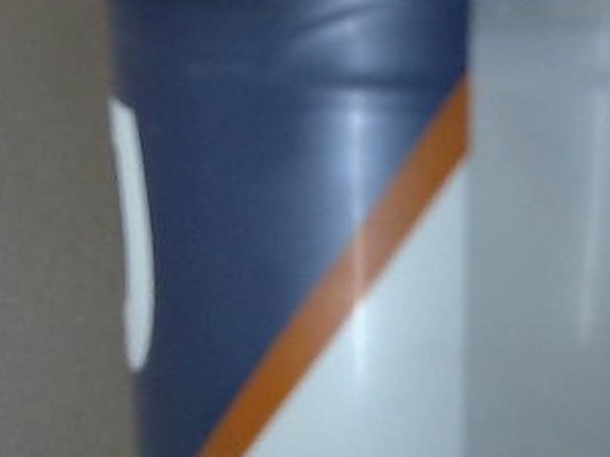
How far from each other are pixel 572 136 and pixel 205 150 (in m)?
0.031

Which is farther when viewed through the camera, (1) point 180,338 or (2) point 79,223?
(2) point 79,223

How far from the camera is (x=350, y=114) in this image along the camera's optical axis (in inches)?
2.91

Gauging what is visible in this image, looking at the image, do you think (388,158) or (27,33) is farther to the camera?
(27,33)

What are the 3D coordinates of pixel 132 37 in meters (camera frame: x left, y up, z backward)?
(0.016, 0.017, -0.085)

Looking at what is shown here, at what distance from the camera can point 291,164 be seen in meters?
0.077

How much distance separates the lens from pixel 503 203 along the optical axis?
0.076 m

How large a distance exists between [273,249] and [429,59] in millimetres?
21

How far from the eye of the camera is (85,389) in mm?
158

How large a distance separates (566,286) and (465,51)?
0.022 m

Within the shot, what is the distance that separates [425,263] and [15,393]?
0.103 m

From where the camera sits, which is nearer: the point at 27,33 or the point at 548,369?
the point at 548,369

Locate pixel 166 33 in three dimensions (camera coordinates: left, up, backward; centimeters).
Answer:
(1.2, 1.7, -8.0)

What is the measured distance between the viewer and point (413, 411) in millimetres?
81

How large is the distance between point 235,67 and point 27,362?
96 mm

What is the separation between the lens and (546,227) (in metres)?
0.077

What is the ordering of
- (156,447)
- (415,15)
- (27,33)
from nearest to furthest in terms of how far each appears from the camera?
1. (415,15)
2. (156,447)
3. (27,33)

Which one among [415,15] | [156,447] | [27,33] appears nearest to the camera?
[415,15]

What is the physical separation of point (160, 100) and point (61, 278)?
0.251 feet

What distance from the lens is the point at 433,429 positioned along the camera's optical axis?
0.266 feet

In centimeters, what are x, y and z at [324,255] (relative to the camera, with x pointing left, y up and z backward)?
(-0.2, -0.2, -7.8)

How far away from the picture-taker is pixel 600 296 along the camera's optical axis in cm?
8.1

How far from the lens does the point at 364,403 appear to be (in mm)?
81
